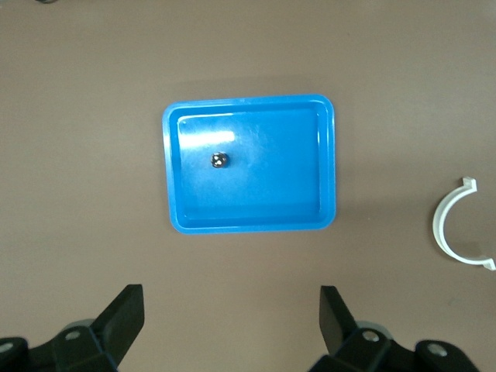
[request] Straight-line distance, the white curved bracket at (469, 187) to the blue tray at (267, 180)?
[a] 15.7 in
[b] 30.5 in
[reply] [a] 15.7 in
[request] Is the breadth of the blue tray smaller than 30 in?
[a] No
[b] Yes
[reply] [b] Yes
[request] Find the distance between the blue tray and the camera.
[a] 24.5 in
[b] 15.6 in
[reply] [a] 24.5 in
